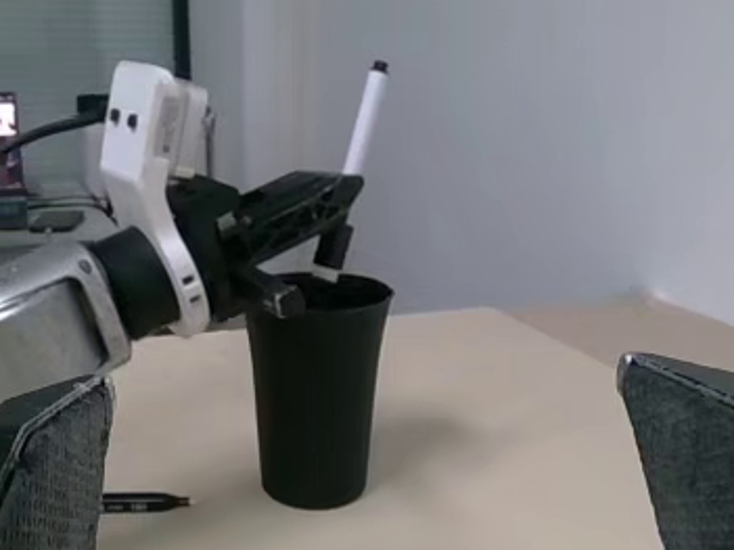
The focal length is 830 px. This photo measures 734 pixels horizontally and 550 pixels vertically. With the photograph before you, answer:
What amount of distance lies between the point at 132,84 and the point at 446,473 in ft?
0.904

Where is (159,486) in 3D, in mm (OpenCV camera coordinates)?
(-116, 118, 443)

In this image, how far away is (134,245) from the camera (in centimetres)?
34.5

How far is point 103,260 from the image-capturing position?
33.9cm

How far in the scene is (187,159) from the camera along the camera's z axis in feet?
1.145

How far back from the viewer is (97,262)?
336mm

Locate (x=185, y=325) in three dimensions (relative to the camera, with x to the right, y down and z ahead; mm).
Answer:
(-81, 22, 357)

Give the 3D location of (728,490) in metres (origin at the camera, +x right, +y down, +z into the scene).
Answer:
(0.034, 0.021, 0.080)

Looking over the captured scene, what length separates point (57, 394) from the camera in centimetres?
8.5

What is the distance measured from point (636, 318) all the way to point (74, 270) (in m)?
0.604

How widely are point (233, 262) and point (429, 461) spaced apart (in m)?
0.193

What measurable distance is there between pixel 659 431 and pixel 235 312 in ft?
0.988

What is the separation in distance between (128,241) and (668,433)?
0.290 m

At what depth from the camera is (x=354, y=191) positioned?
0.408m

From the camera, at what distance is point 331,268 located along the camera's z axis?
1.435 ft

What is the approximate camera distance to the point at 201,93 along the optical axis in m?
0.347

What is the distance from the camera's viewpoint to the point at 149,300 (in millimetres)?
344
